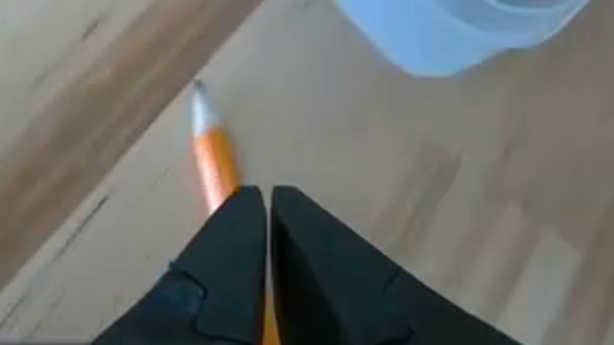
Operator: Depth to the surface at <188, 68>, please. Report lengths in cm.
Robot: 13.8 cm.
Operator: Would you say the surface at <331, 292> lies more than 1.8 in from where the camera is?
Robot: Yep.
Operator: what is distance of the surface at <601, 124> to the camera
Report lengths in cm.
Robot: 16.5 cm.
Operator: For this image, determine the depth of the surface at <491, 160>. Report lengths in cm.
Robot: 15.2 cm.
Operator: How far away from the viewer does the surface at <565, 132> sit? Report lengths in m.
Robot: 0.161 m.
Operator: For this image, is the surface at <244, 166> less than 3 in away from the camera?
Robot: Nope.
